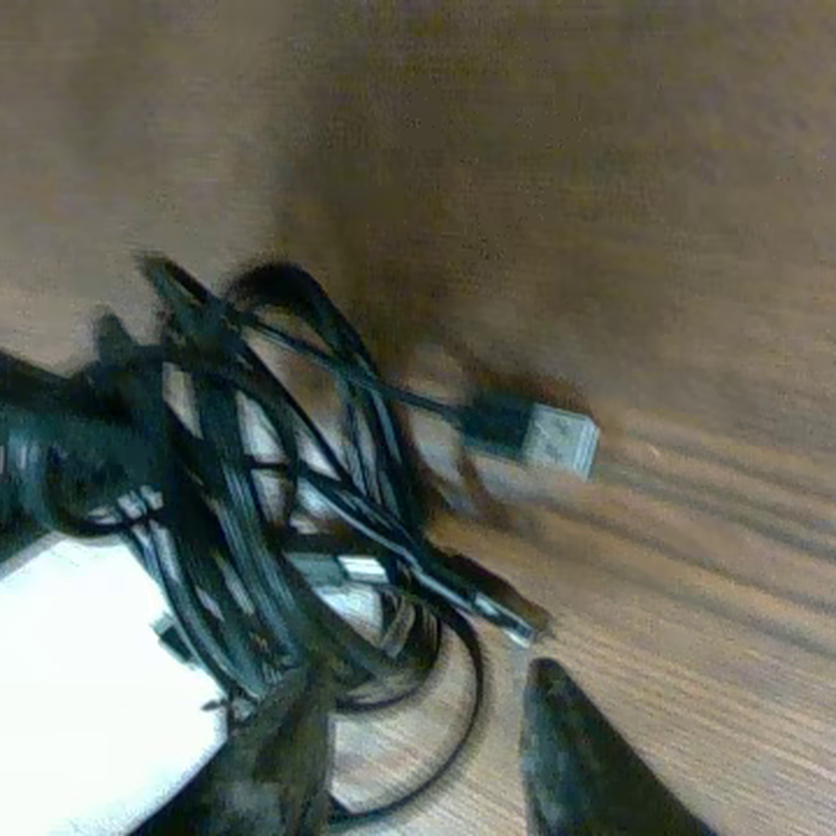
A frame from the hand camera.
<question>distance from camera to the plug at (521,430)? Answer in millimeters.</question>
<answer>177mm.</answer>
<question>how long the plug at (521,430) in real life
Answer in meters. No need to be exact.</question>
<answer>Around 0.03m, longest side.</answer>
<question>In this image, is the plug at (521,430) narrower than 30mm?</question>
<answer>yes</answer>
